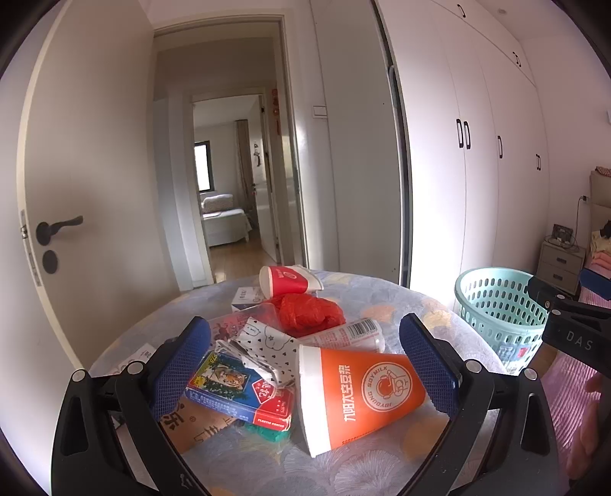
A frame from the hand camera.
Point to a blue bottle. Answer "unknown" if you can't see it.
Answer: unknown
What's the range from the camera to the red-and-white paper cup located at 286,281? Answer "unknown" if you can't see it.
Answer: 0.320m
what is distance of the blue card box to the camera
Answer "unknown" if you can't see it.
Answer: 0.161m
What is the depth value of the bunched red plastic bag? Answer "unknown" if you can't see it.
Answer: 0.274m
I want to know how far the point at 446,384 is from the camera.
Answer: 0.061m
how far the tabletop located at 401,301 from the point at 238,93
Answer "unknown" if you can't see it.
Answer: 2.633m
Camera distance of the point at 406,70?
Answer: 0.563m
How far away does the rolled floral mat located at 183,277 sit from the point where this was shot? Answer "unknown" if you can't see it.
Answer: unknown
